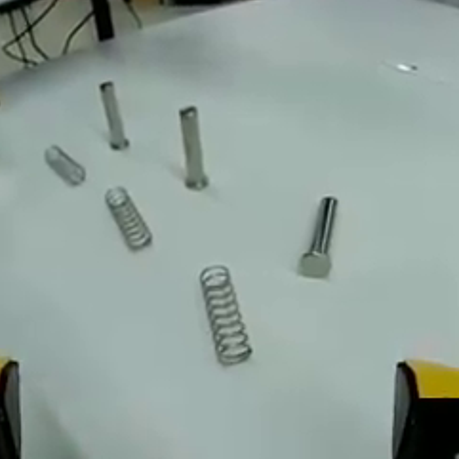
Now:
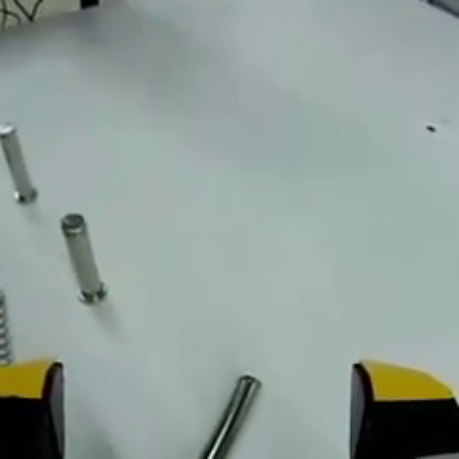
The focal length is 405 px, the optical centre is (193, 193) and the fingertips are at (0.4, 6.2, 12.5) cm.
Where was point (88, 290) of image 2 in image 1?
[194, 178]
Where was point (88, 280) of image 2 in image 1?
[194, 170]
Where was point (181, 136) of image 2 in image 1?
[227, 99]
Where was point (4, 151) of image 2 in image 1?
[103, 101]
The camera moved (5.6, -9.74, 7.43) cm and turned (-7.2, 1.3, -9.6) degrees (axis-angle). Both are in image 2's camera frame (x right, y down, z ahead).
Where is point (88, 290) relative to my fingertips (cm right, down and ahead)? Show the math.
Same point in image 1: (194, 178)
Lens distortion: small
Corrected for the turn = (194, 178) rotated by (7.2, -1.3, 9.6) degrees = (192, 126)
Shift in y = 126 - 290 = -164 px
Pixels from centre = 126 - 193 = -67 px
Depth = (focal length * move down - pixels from centre * move ahead) / shift = (405 * (-9.74) - (-67) * 7.43) / (-164) = (-3944.7 - (-497.81)) / (-164) = -3446.89 / (-164) = 21.0 cm
Right of the camera ~ -5.7 cm
Down from the camera ~ 5.3 cm
From the fingertips = (right, down, depth) - fingertips = (-5.7, 5.3, 21.0) - (0.4, 6.2, 12.5) = (-6.1, -0.9, 8.5) cm
Would the fingertips close on that exact spot? no
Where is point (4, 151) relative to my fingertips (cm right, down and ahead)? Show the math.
Same point in image 1: (103, 101)
Lens distortion: large, but it has little effect on this depth
Corrected for the turn = (103, 101) rotated by (7.2, -1.3, 9.6) degrees = (111, 30)
Shift in y = 30 - 151 = -121 px
Pixels from centre = 30 - 193 = -163 px
Depth = (focal length * move down - pixels from centre * move ahead) / shift = (405 * (-9.74) - (-163) * 7.43) / (-121) = (-3944.7 - (-1211.09)) / (-121) = -2733.61 / (-121) = 22.6 cm
Right of the camera ~ -11.4 cm
Down from the camera ~ -2.5 cm
From the fingertips = (right, down, depth) - fingertips = (-11.4, -2.5, 22.6) - (0.4, 6.2, 12.5) = (-11.8, -8.7, 10.1) cm
Would the fingertips close on that exact spot? no
